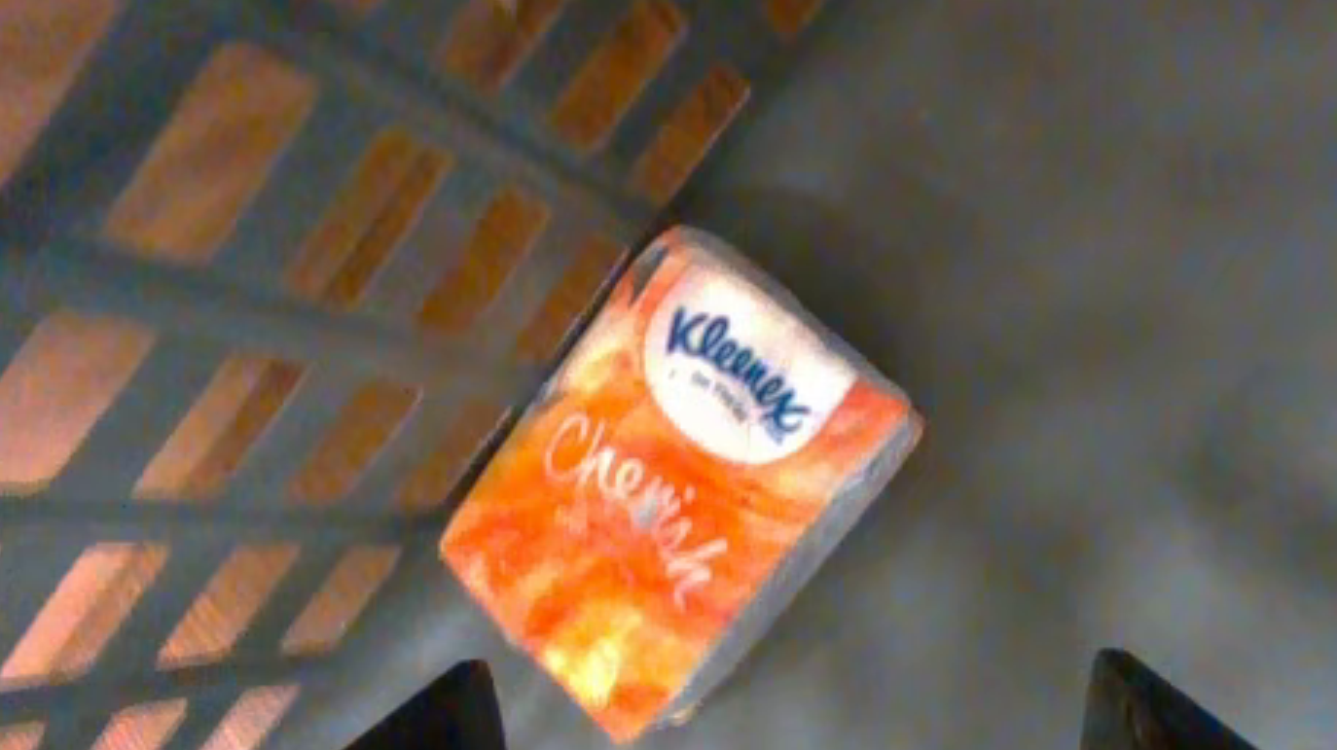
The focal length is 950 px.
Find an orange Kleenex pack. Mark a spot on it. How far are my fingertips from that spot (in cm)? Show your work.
Where the fingertips would meet: at (790, 708), depth ≈ 9.5 cm
Orange Kleenex pack: at (710, 442), depth ≈ 16.1 cm
Forward = object depth - fingertip depth = 16.1 - 9.5 = 6.6 cm
Right of the fingertips ≈ -1.4 cm
Down from the fingertips ≈ -2.2 cm
Distance = √(forward² + right² + down²) = √(6.6² + (-1.4)² + (-2.2)²) = 7.1 cm
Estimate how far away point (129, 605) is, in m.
0.140
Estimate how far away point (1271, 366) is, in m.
0.151
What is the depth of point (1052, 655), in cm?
15.9
